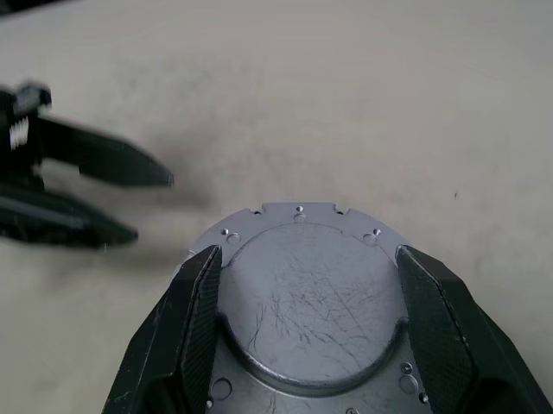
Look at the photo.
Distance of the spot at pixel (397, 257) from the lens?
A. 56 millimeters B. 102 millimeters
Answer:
B.
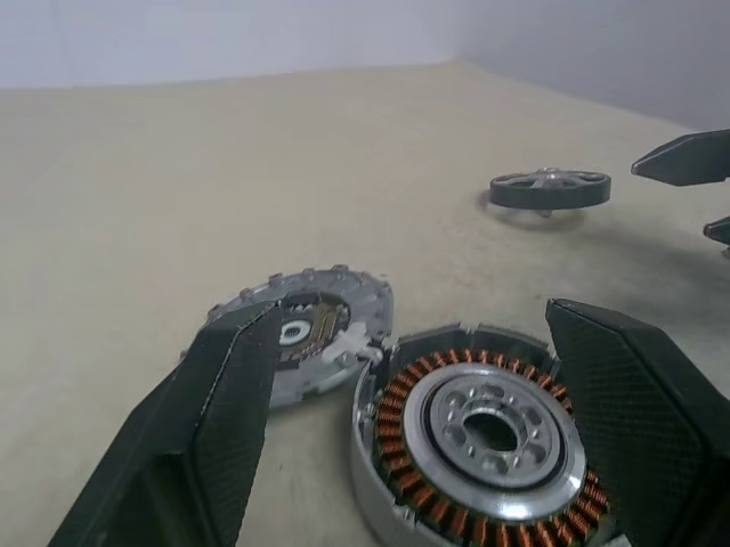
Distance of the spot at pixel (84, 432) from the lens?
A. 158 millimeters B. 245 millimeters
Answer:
A.
